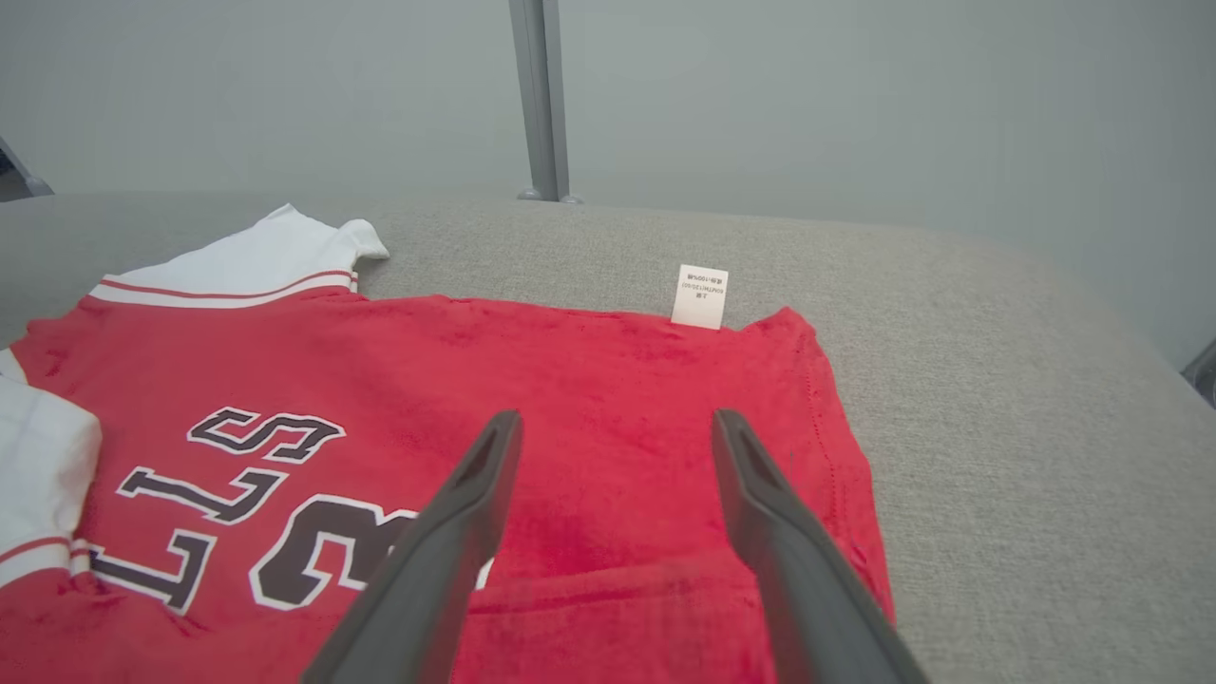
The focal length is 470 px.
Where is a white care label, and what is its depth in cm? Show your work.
Pixel: (703, 281)
Edge pixels: (695, 325), (704, 268)
Size in the image = sqrt((704 - 695)^2 + (325 - 268)^2) = 58 px
Actual size: about 2.9 cm
Distance = focal length * actual size / size in the image = 470 * 2.9 / 58 = 23.5 cm
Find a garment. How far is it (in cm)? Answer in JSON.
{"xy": [289, 400], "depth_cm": 20.6}
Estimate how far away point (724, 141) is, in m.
0.573
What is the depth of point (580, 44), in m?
0.534
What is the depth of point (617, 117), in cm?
57.9
